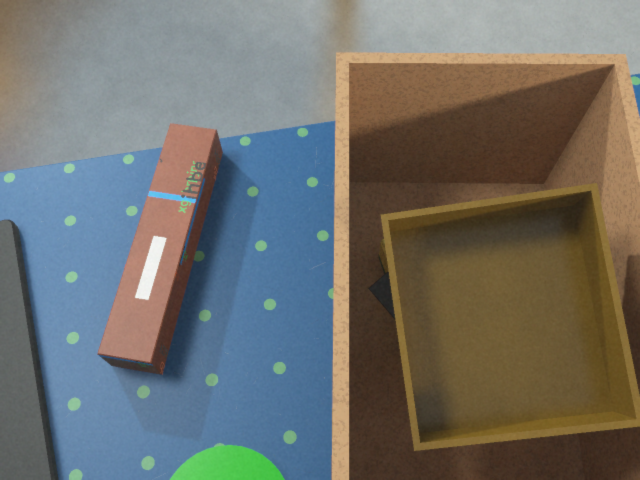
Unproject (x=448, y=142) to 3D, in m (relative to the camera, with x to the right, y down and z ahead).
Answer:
(0.106, -0.080, 0.549)

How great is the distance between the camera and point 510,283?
423 millimetres

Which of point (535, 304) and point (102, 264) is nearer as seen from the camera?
point (535, 304)

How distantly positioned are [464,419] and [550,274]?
10.6 centimetres

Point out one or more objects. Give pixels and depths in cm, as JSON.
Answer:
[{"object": "tray", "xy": [510, 319], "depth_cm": 41.9}]

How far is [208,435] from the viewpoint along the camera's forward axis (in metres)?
0.523

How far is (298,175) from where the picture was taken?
0.619 meters

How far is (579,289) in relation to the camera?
1.368 ft

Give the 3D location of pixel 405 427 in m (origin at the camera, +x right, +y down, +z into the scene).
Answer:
(0.067, 0.147, 0.520)

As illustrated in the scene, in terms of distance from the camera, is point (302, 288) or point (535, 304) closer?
point (535, 304)

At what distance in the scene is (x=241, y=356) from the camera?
0.549 metres

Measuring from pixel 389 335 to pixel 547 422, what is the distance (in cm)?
17.9

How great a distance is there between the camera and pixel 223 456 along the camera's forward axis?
0.512 m

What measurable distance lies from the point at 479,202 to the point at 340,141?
100mm

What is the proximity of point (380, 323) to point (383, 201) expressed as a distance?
0.115 m

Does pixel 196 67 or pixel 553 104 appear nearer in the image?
pixel 553 104

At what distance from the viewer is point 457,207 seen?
15.46 inches

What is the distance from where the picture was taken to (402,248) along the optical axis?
1.427 ft
